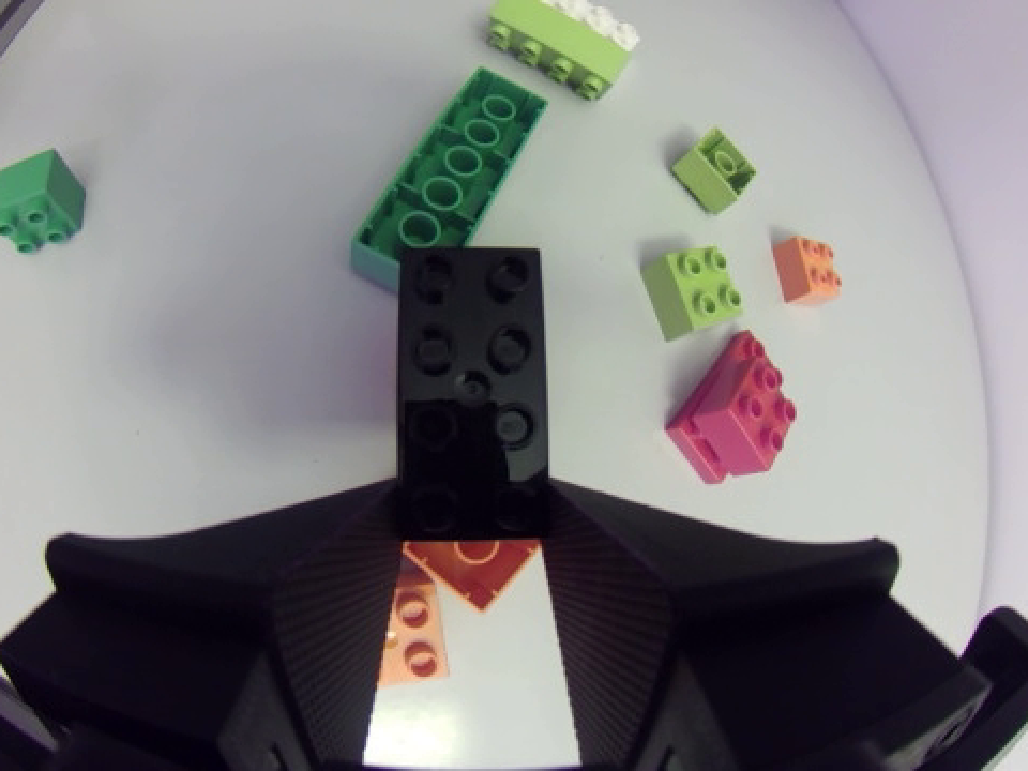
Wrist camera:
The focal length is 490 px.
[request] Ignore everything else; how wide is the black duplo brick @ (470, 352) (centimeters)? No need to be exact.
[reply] Roughly 3 cm
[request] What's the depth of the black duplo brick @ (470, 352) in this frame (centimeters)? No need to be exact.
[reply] Roughly 11 cm
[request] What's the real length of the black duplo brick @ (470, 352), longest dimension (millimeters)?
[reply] Roughly 65 mm
